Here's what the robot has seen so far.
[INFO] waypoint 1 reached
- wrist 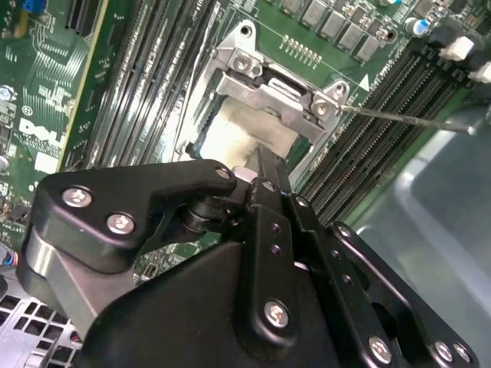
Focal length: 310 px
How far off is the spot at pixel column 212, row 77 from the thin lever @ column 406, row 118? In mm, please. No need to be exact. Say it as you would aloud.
One hundred seven millimetres
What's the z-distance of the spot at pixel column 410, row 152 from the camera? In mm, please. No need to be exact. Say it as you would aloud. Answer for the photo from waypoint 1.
One hundred seventy-seven millimetres
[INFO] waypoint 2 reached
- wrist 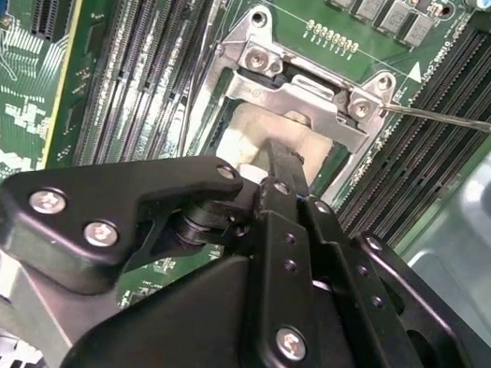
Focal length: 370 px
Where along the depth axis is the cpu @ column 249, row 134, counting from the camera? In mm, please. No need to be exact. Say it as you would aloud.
One hundred fifty-one millimetres
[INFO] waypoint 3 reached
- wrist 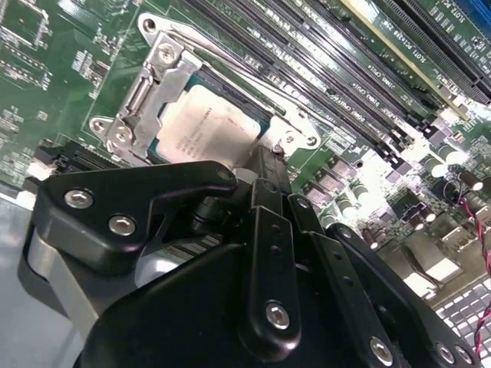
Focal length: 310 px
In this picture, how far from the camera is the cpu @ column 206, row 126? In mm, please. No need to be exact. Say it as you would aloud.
One hundred forty-eight millimetres
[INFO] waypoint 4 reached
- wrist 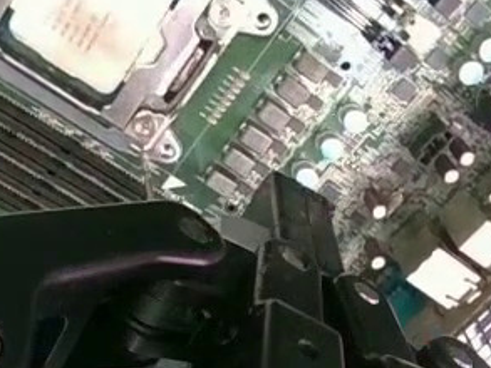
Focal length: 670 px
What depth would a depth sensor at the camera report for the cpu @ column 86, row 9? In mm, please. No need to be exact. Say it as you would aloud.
Two hundred thirteen millimetres
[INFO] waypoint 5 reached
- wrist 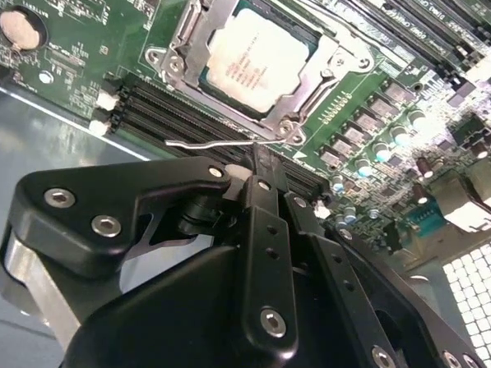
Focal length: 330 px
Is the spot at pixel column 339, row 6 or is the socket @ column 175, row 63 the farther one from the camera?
The socket @ column 175, row 63
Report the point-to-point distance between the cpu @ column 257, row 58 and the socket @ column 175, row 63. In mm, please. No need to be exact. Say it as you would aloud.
Forty-three millimetres
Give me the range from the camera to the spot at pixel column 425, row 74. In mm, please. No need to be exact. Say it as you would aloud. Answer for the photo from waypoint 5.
One hundred sixty-six millimetres
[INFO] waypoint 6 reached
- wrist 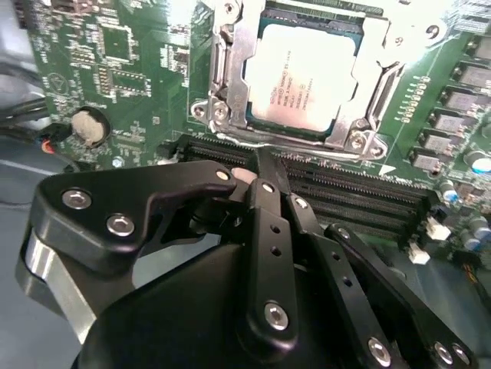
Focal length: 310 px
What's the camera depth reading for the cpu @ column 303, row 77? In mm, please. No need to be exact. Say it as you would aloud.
One hundred thirty-four millimetres
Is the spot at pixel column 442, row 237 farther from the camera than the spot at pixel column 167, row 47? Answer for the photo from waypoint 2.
Yep
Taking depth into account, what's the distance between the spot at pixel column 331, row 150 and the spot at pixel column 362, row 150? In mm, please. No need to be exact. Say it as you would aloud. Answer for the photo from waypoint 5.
Twenty millimetres
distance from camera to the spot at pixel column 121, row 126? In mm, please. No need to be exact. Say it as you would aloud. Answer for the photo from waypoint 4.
Two hundred thirty-two millimetres
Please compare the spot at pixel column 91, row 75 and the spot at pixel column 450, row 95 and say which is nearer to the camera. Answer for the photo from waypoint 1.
The spot at pixel column 91, row 75
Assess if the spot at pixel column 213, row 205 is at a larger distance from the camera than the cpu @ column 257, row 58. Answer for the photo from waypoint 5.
Nope
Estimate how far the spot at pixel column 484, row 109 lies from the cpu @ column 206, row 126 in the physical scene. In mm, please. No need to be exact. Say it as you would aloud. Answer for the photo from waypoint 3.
One hundred forty-three millimetres
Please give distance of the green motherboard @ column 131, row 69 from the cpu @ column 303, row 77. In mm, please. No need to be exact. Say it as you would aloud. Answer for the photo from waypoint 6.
Eighty-nine millimetres
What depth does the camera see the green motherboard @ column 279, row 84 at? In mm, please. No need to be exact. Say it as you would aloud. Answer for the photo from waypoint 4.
Two hundred thirty millimetres
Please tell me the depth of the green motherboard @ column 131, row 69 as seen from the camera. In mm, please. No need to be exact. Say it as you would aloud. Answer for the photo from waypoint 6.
One hundred fifty-eight millimetres
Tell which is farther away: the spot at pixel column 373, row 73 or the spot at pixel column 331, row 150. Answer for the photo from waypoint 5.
The spot at pixel column 331, row 150
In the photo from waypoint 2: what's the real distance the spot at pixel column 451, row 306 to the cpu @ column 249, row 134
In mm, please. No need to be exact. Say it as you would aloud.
One hundred fifteen millimetres
